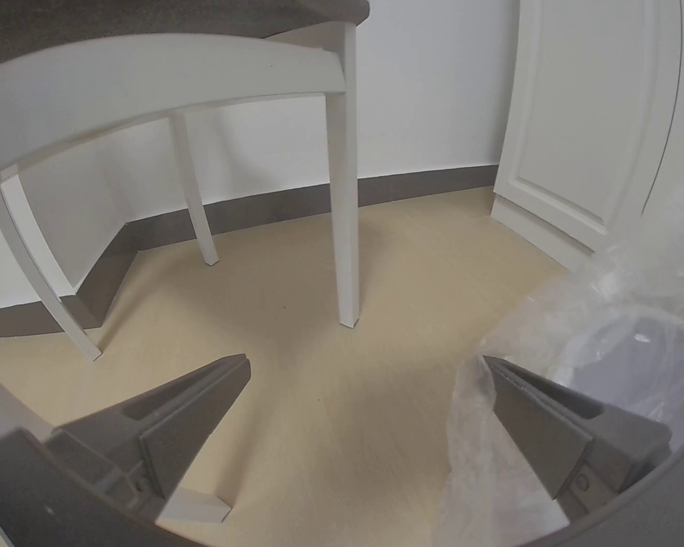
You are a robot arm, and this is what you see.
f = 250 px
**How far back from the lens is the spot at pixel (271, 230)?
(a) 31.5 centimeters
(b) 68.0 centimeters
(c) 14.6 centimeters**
b

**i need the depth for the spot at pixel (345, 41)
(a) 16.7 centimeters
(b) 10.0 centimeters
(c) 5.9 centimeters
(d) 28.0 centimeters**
a

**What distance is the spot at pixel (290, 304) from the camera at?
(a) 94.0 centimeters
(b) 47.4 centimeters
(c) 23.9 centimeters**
b

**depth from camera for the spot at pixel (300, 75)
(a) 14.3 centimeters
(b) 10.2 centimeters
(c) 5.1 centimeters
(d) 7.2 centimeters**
a

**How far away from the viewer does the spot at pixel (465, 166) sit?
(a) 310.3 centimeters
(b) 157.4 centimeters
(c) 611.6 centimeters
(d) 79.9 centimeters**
d

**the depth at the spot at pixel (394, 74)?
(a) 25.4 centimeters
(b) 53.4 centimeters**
b

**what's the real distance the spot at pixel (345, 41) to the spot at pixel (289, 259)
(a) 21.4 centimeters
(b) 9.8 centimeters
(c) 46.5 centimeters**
c

